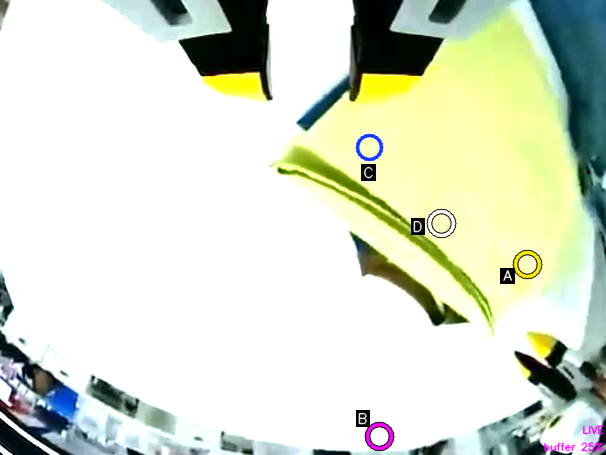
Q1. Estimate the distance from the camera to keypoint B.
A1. Judging by eye, keypoint B is 32.1 inches from the camera.

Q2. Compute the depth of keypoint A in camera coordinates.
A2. The distance between the lens and keypoint A is 8.7 inches.

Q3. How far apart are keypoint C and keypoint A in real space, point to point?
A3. The actual distance between keypoint C and keypoint A is close to 9.1 inches.

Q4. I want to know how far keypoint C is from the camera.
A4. The scene depth at keypoint C is 6.2 inches.

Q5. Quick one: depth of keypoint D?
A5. Judging by eye, keypoint D is 7.6 inches from the camera.

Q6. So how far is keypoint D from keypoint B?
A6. Going straight from keypoint D to keypoint B covers 41.5 inches.

